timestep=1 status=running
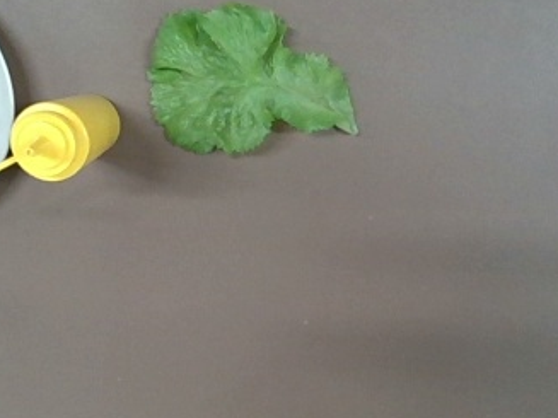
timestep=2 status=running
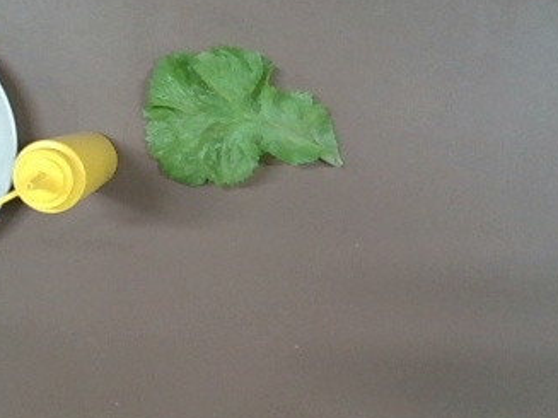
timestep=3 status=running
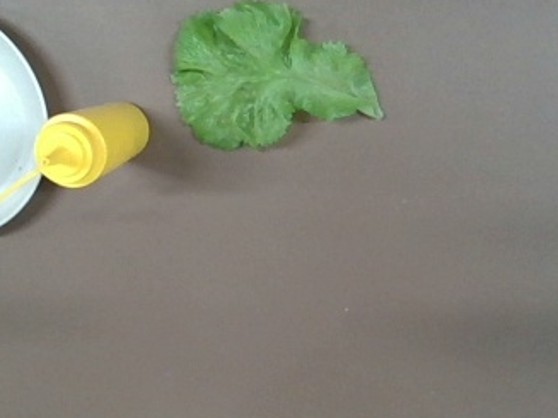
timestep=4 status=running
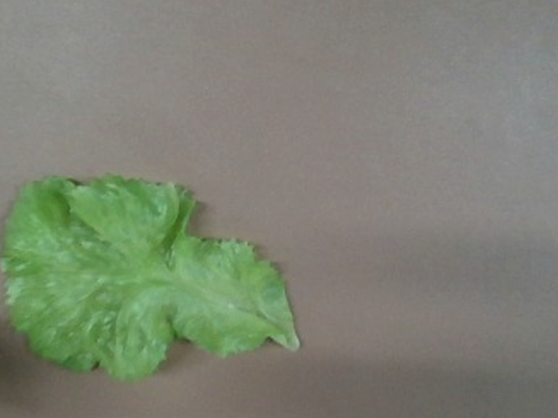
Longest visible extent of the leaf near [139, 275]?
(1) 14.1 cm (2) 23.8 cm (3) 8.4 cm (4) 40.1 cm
1

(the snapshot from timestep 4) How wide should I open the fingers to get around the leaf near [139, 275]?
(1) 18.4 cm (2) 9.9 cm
2

